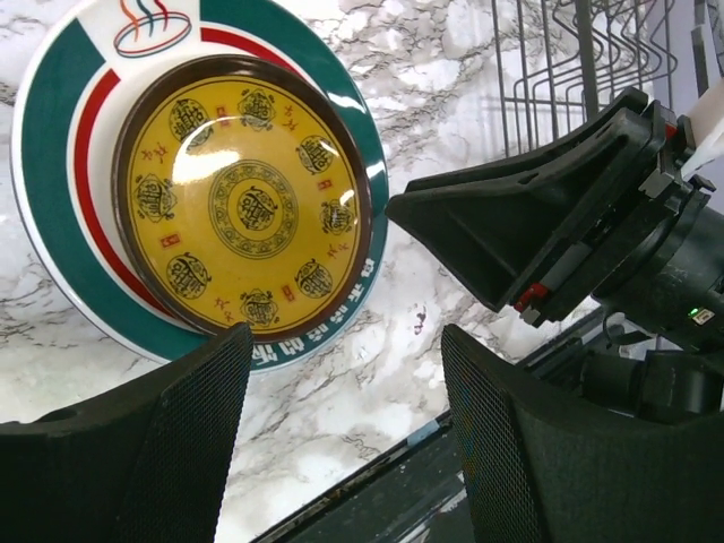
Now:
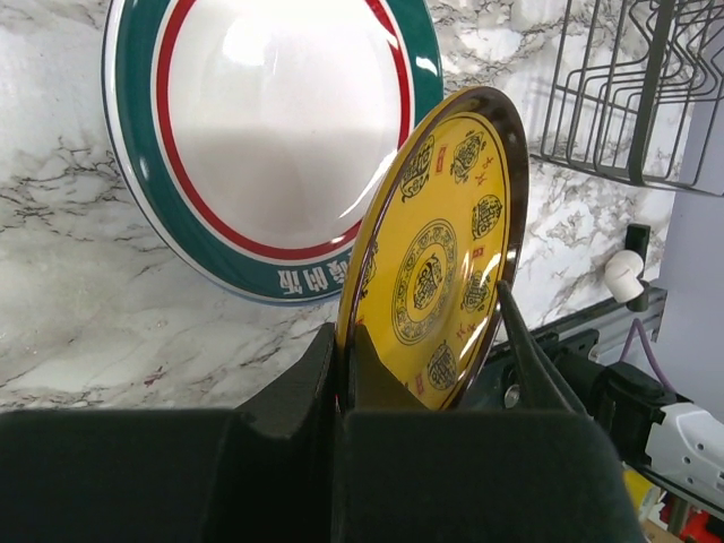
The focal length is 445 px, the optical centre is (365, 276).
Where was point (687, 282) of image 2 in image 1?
hidden
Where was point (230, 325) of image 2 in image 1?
hidden
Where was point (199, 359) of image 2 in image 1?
hidden
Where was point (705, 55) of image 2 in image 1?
[643, 39]
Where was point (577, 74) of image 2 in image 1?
[521, 83]
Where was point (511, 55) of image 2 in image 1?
[454, 82]
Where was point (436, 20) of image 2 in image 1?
[369, 66]
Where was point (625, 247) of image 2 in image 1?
hidden
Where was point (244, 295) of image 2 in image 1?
hidden
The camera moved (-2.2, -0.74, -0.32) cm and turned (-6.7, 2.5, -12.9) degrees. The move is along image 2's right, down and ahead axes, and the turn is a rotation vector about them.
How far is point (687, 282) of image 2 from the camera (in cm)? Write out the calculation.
Match in image 1: hidden, so can't triangulate
Depth by eye ≈ 68.6 cm
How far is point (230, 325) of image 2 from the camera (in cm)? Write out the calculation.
Match in image 1: hidden, so can't triangulate
Depth by eye ≈ 29.1 cm
